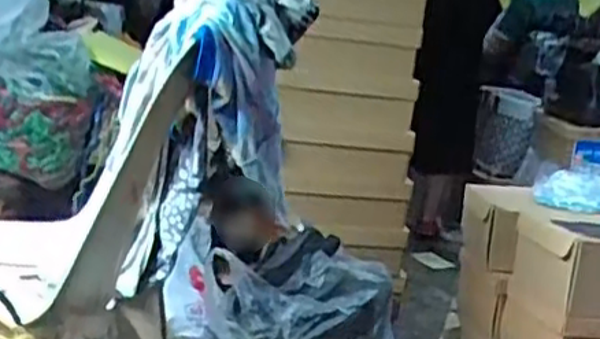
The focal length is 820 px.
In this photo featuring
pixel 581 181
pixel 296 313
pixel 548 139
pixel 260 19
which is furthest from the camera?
pixel 548 139

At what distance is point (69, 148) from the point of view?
1.737 metres

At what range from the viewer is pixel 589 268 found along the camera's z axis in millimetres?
1012

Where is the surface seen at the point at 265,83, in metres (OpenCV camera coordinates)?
(-0.038, -0.094, 0.899)

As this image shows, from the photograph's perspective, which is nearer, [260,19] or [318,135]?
[260,19]

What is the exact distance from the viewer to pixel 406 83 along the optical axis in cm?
186.2

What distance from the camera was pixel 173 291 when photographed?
66.31 inches

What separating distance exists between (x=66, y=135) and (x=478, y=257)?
3.012ft

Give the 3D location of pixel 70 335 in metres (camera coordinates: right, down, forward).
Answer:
(-0.248, 0.180, 0.885)

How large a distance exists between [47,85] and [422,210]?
4.508 feet

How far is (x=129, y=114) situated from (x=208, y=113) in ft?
0.529

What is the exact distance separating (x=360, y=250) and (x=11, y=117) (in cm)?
80.6

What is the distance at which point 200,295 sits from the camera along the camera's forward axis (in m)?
1.664

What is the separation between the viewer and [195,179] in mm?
951

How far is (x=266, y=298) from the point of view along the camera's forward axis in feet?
5.186

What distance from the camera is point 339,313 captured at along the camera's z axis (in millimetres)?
1588

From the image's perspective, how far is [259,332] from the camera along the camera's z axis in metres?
1.561

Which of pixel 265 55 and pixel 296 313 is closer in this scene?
pixel 265 55

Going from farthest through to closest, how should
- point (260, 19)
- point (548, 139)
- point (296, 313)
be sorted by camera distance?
point (548, 139), point (296, 313), point (260, 19)

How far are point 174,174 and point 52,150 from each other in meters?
0.827

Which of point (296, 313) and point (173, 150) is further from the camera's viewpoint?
point (296, 313)

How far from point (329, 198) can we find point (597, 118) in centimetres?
84.5

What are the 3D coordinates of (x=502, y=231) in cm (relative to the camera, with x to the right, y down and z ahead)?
(29.9, 9.1, 120.1)
